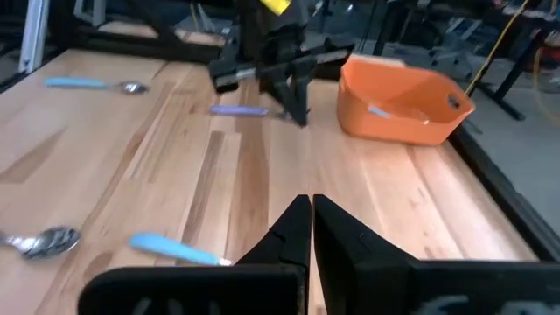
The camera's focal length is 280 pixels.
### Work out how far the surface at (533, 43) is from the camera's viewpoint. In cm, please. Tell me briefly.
The distance from the camera to the surface at (533, 43) is 254.5 centimetres.

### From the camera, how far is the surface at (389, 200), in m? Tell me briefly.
The camera is separated from the surface at (389, 200) by 0.369 metres.

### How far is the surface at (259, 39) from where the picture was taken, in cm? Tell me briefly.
The surface at (259, 39) has a depth from the camera of 33.2 centimetres.

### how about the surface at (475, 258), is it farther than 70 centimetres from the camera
no

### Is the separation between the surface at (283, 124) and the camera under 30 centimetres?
no

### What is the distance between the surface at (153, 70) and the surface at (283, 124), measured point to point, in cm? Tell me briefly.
Going straight from the surface at (153, 70) to the surface at (283, 124) covers 28.3 centimetres.

